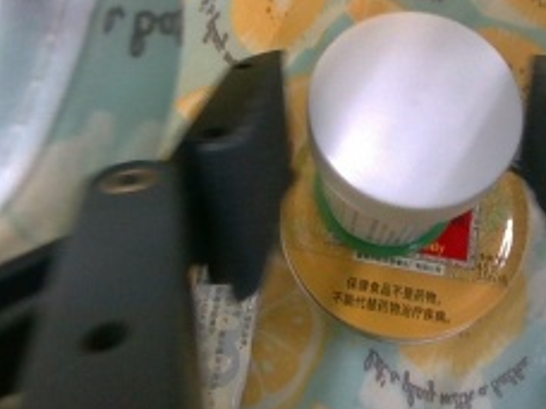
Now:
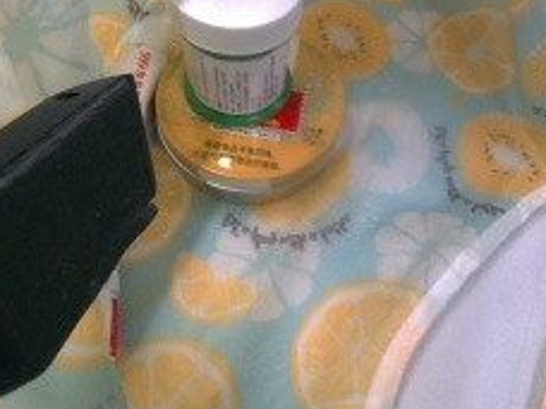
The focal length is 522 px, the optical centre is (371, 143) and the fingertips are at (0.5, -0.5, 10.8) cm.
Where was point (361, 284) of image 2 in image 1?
out of view
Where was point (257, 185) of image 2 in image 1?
[416, 335]
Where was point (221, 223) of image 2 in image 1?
[362, 364]
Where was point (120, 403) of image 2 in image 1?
out of view
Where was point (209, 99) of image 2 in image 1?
[355, 231]
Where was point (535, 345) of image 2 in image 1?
out of view
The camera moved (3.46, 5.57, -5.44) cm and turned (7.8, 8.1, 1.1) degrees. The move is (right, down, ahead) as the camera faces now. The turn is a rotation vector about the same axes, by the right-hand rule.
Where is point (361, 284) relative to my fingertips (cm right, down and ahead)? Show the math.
Same point in image 1: out of view, so can't triangulate
Estimated depth ≈ 19.0 cm
Right of the camera = (x - centre x) × depth / focal length = (361 - 371) × 19.0 / 522 = -0.4 cm
Down from the camera = (y - centre y) × depth / focal length = (284 - 143) × 19.0 / 522 = 5.1 cm
Offset = (right, down, depth) - fingertips = (-0.4, 5.1, 19.0) - (0.5, -0.5, 10.8) = (-0.9, 5.6, 8.2) cm
If I closed now, would that point be between the fingertips? no
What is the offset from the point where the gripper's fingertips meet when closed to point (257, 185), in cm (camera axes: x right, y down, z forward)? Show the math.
Same point in image 1: (416, 335)
Lens distortion: small
With the camera's turn undone = (416, 335) rotated by (-7.8, -8.1, -1.1) degrees = (347, 420)
Disparity in y = 420 - 185 = 235 px
Pixels from centre = 420 - 143 = 277 px
Depth = (focal length × move down - pixels from centre × move ahead) / disparity = (522 × 5.57 - 277 × (-5.44)) / 235 = (2907.54 - (-1506.88)) / 235 = 4414.42 / 235 = 18.8 cm
Right of the camera = (x - centre x) × depth / focal length = (257 - 371) × 18.8 / 522 = -4.1 cm
Down from the camera = (y - centre y) × depth / focal length = (185 - 143) × 18.8 / 522 = 1.5 cm
Offset = (right, down, depth) - fingertips = (-4.1, 1.5, 18.8) - (0.5, -0.5, 10.8) = (-4.6, 2.0, 8.0) cm
If I closed now, would that point be between the fingertips? no
